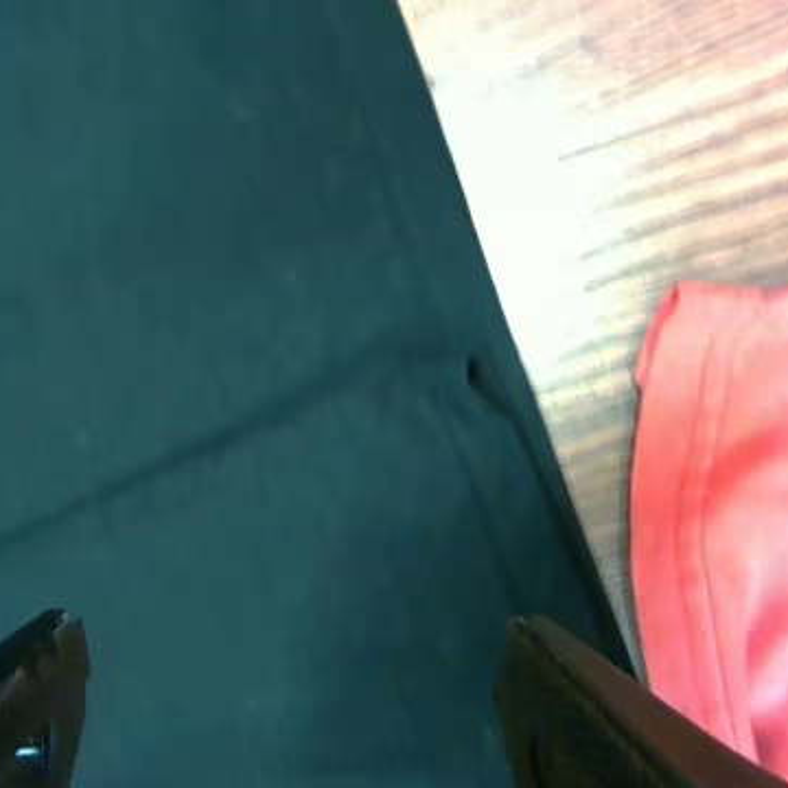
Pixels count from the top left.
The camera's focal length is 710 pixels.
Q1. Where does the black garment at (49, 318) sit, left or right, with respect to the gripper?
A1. Left

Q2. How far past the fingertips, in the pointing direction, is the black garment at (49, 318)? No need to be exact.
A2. About 6 in

